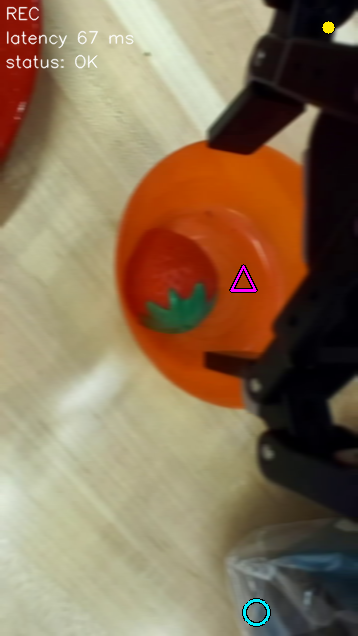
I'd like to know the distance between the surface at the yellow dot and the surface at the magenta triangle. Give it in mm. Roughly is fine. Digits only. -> 115
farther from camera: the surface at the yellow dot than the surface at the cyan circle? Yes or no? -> No.
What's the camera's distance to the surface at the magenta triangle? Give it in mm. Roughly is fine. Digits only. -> 206
